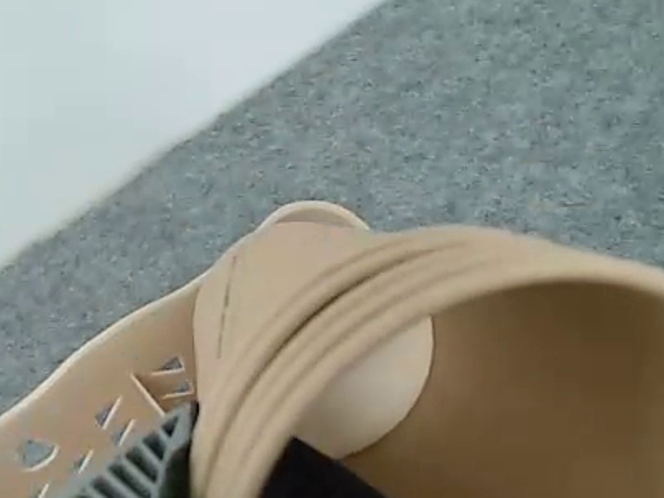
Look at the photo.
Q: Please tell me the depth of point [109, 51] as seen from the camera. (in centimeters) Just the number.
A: 39.3
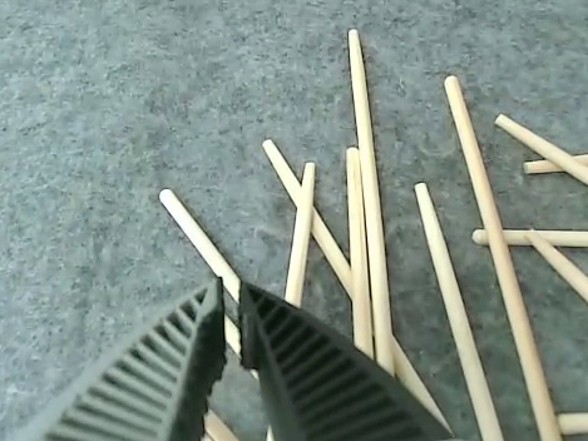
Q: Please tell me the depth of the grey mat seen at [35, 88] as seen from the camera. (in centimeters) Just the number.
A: 24.6
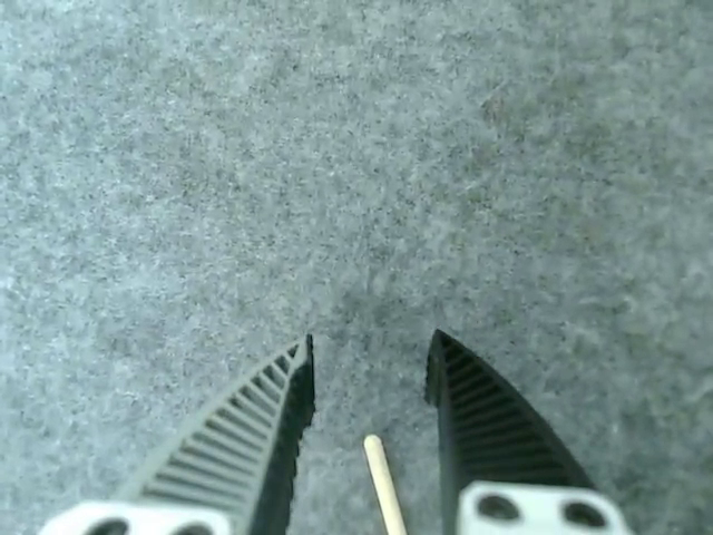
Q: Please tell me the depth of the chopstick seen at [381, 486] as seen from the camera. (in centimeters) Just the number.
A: 15.6
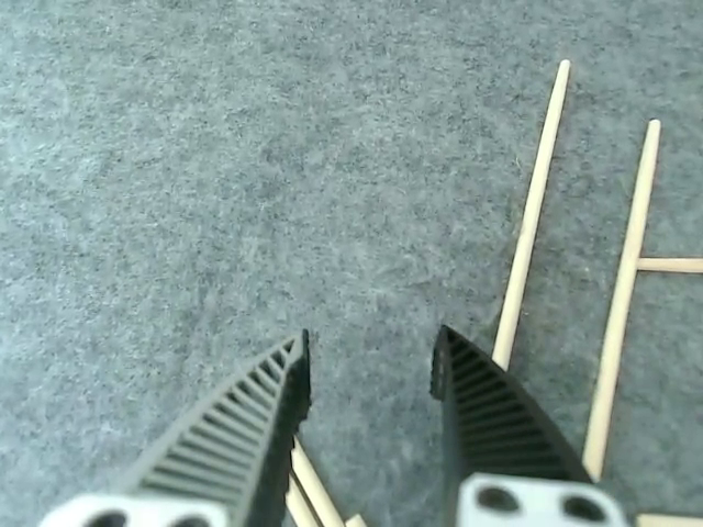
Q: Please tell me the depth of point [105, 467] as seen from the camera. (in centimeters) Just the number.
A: 16.6
